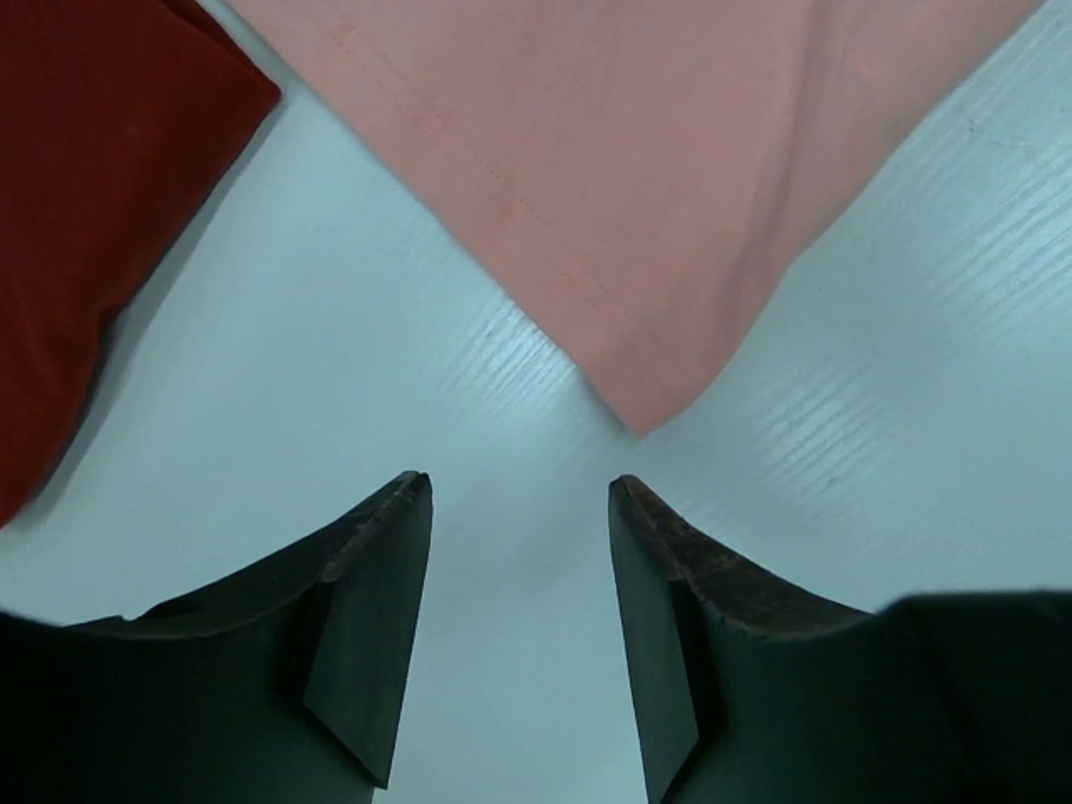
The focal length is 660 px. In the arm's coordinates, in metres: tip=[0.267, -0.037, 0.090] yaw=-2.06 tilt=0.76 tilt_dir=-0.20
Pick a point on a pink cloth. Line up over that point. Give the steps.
Pink cloth: at (633, 158)
Where the gripper would land: (583, 420)
Error right in the image ≈ 0.016 m
Error up in the image ≈ 0.085 m
Image right, in the arm's axes = (cos(yaw), sin(yaw)) = (cos(-2.06), sin(-2.06)) = (-0.470, -0.883)
Image up, in the arm's axes = (-sin(yaw), cos(yaw)) = (0.883, -0.470)
Move = error right × image right + error up × image up = 0.016 × (-0.470, -0.883) + 0.085 × (0.883, -0.470) = (0.068, -0.054) m
Goal = tip + move = (0.267, -0.037) + (0.068, -0.054) = (0.335, -0.091) m
Length of the move = √(0.068² + (-0.054)²) = 0.087 m
Already lined up (within 0.02 m)? 0.087 ≥ 0.02, so no
